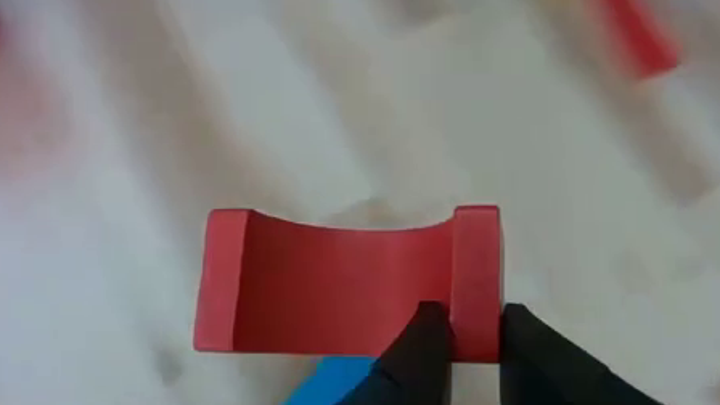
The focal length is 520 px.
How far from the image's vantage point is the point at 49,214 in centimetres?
20.5

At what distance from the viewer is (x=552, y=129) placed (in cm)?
25.6

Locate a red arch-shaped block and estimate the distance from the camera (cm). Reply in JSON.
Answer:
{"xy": [333, 286], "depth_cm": 12.0}

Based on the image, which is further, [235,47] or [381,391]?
[235,47]

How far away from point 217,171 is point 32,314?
8.1 centimetres

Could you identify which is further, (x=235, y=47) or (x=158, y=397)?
(x=235, y=47)

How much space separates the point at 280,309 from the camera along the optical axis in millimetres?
115

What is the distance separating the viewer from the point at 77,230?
20.4 centimetres

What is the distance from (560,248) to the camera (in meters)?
0.23

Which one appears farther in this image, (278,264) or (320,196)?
(320,196)

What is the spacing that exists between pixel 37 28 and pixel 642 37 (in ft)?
0.97

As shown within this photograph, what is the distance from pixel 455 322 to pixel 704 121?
26.3 cm

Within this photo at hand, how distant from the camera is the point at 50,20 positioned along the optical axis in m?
0.24

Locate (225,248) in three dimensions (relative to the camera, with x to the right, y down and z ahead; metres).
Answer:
(-0.027, 0.009, 0.109)

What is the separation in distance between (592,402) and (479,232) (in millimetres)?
45

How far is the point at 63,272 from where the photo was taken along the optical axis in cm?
19.7

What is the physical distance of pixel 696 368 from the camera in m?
0.21

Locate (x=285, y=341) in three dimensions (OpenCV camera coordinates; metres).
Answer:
(-0.016, 0.030, 0.113)
